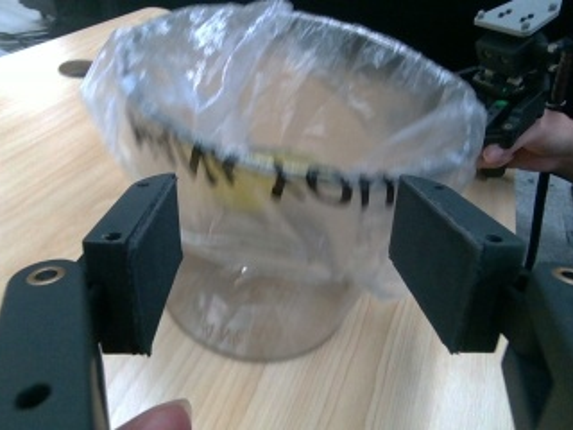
Operator: farther from camera: the surface at (303, 99) than the surface at (452, 138)?
Robot: Yes
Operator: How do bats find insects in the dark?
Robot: Many bats use echolocation, listening for echoes of their own calls.
Operator: Give the depth of the thin plastic bag near (280, 115) relative to the camera.
Robot: Looks like 0.244m.
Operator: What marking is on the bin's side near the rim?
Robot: Dark printed lettering
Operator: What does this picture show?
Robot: A gripper's dark jaws are in front of a clear bin with a plastic liner on a wood-grain table, with a hand and another device at the right.
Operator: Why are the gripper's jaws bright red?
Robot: They aren't; they're black.
Operator: What's the distance to the surface at (296, 56) from the camera position?
Robot: Depth: 0.238m.
